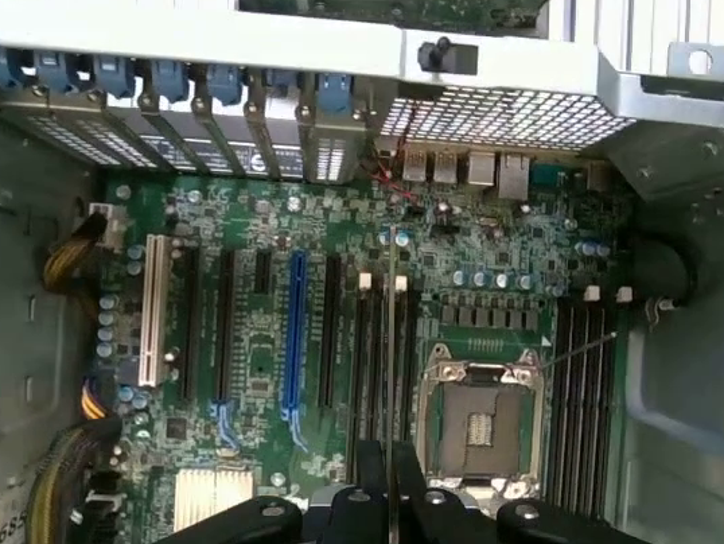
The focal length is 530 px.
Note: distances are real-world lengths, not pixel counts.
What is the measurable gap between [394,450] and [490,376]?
195mm

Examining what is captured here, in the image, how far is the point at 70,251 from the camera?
23.9 centimetres

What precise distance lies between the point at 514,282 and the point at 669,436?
120 millimetres

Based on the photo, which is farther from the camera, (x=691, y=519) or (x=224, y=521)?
(x=691, y=519)

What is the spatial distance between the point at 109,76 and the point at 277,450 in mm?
219

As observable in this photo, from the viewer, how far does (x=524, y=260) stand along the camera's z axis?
330 mm

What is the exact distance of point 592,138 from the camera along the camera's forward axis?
0.27 metres

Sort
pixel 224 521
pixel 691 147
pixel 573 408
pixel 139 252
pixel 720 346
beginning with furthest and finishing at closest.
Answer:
pixel 573 408 → pixel 139 252 → pixel 720 346 → pixel 691 147 → pixel 224 521

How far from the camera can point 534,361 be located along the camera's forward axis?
1.075ft

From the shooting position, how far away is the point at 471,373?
1.058 feet

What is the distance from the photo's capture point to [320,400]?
12.02 inches

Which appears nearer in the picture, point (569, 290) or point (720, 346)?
point (720, 346)

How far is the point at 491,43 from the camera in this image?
6.90 inches

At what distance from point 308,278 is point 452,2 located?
167mm

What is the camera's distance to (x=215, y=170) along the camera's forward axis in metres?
0.30

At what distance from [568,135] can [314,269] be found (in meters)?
0.16

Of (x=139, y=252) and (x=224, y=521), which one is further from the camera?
(x=139, y=252)

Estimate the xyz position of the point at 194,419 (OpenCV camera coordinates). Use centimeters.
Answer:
(-10.0, 8.8, 30.9)

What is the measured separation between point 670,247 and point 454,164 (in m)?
0.13

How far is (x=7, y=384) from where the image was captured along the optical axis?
0.750 ft

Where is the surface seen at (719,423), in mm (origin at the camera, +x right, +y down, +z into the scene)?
(176, 75, 260)

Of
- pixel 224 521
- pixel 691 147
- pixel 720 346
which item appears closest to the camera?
pixel 224 521

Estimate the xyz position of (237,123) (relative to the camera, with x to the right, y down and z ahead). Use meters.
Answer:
(-0.051, -0.061, 0.219)
